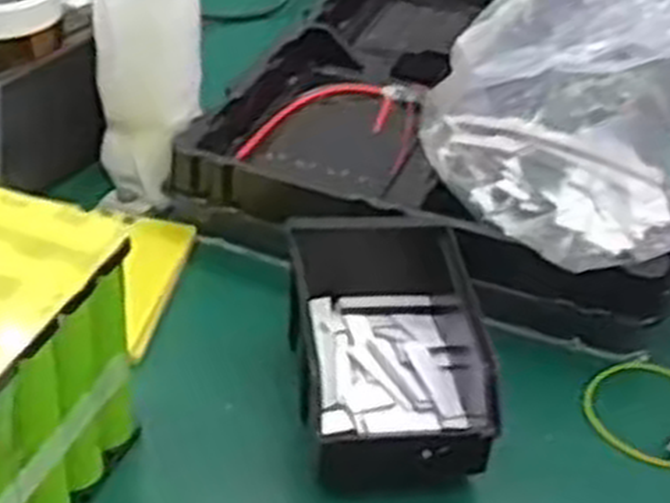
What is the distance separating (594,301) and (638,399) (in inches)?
2.66

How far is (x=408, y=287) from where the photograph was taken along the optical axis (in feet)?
2.27

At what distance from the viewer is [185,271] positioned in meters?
0.75

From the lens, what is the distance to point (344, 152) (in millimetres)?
807

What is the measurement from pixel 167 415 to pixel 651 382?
0.31 meters

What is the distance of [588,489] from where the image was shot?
0.61 metres

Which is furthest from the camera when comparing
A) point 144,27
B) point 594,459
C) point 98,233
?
point 144,27

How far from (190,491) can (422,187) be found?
0.874 feet

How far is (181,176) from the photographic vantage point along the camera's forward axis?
0.75 m

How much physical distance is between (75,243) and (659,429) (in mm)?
363

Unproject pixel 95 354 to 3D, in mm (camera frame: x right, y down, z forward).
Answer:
(-122, 53, 537)

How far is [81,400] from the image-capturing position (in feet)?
1.75

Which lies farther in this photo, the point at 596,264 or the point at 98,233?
the point at 596,264

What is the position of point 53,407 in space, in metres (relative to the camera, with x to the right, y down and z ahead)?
(-0.137, 0.076, 0.511)

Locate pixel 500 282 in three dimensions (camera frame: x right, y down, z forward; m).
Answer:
(0.107, 0.021, 0.698)

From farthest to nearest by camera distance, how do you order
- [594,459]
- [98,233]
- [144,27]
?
[144,27] > [594,459] > [98,233]

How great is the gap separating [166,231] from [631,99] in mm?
337

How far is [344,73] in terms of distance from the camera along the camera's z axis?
92.4 cm

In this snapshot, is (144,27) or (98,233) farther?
(144,27)

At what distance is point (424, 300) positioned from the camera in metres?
0.69

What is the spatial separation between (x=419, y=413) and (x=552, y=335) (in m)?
0.13

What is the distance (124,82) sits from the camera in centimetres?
75.5

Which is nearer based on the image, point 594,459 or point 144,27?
point 594,459
